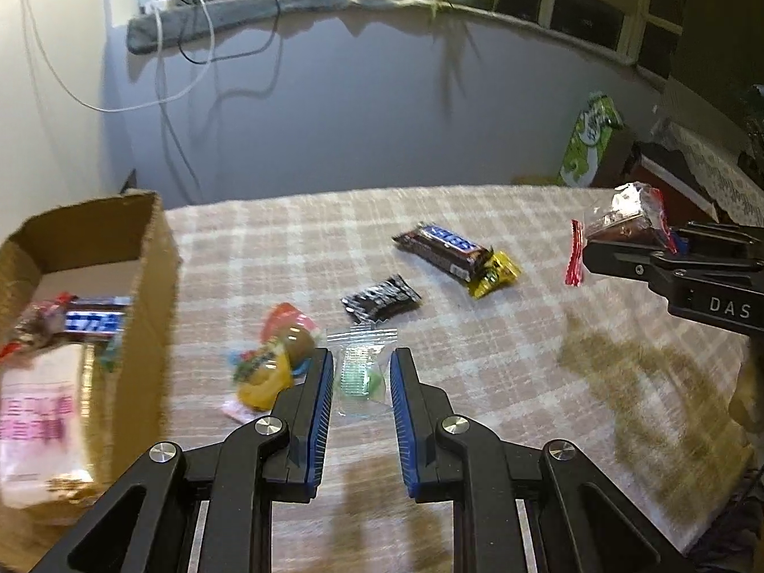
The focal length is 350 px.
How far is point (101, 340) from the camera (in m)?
0.168
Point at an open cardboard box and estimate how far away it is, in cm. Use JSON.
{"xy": [158, 277], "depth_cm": 19.3}
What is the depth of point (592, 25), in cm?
63.5
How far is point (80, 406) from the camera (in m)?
0.125
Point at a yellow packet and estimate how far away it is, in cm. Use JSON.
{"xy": [496, 274], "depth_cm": 25.7}
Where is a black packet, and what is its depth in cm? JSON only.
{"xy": [380, 297], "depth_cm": 23.7}
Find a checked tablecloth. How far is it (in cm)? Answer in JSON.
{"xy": [482, 374], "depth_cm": 20.5}
